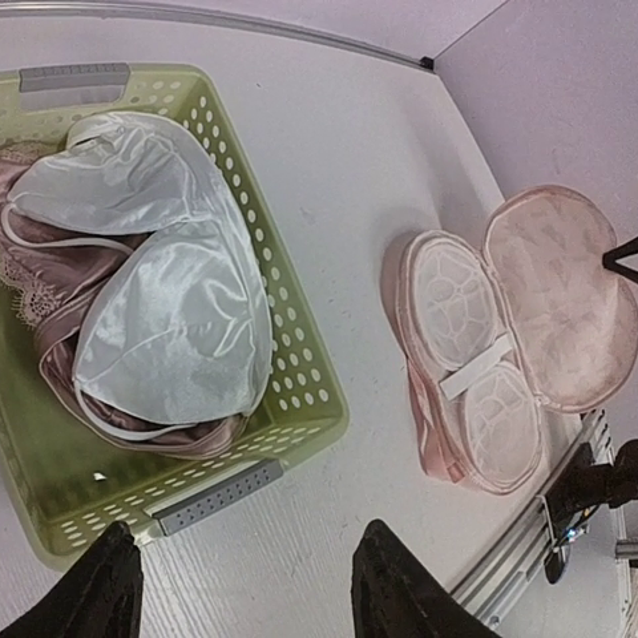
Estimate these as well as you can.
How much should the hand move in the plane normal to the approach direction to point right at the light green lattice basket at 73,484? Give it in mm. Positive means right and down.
[-115, 127]
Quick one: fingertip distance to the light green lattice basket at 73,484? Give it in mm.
215
